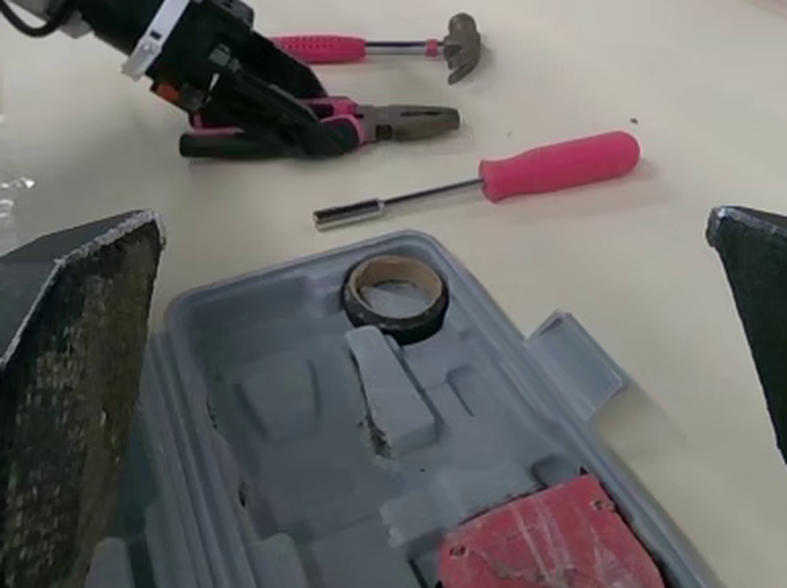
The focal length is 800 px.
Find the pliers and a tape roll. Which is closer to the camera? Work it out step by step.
Pliers: at (356, 125), depth ≈ 43.2 cm
Tape roll: at (411, 329), depth ≈ 31.4 cm
Depths: 31.4 < 43.2
Closer to the camera: tape roll
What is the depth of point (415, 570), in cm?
24.0
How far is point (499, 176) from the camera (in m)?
0.398
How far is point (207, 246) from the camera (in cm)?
38.0
